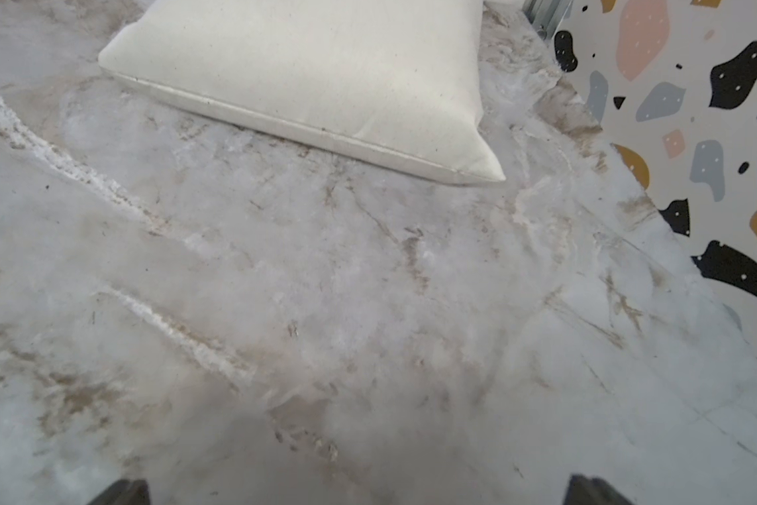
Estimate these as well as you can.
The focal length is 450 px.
### Which side of the fingers is the cloth bag at (307, 36) on, and how far over (millimetres)? Format: JSON Count right as positive.
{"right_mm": -26}

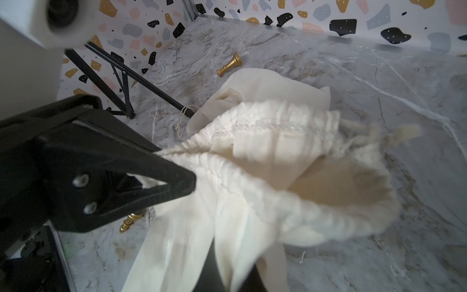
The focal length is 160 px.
### Which side of the fingers is the pale drawstring at (192, 105) on, and how far over (millimetres)? Format: JSON Use signs: + is right.
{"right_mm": -99}

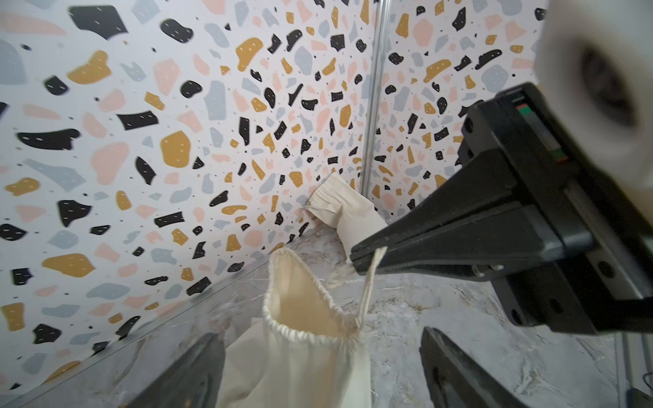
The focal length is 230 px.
### Which side of the fingers is the drawstring at (379, 251) on, and how far over (millimetres)? Format: JSON Use signs: + is right.
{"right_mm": 28}

